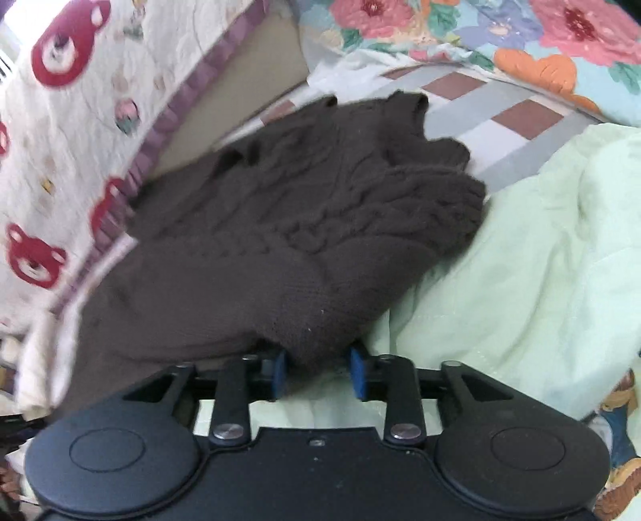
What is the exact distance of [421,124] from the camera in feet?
0.883

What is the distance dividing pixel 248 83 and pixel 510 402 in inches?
25.73

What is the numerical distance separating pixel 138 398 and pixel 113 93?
65.6 cm

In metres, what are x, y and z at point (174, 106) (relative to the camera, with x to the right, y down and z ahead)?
(-0.286, -0.344, 0.486)

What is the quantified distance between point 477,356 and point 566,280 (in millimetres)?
66

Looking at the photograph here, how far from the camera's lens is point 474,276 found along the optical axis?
0.144 meters

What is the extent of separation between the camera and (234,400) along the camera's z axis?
2.79 inches

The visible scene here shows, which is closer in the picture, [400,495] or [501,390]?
[400,495]

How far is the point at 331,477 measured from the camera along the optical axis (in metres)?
0.046

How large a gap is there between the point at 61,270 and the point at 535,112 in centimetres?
107.0

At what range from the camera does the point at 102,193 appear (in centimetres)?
56.1

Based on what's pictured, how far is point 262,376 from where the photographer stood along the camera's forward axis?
9.4cm

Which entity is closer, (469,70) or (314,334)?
(314,334)

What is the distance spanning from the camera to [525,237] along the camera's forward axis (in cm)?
13.9

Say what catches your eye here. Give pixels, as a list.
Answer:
- bear-print quilt [67, 120]
- floral quilt [500, 36]

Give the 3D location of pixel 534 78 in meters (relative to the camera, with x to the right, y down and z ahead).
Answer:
(0.232, -0.210, 0.200)

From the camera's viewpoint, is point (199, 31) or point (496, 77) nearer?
point (496, 77)

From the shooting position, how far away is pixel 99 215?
593mm
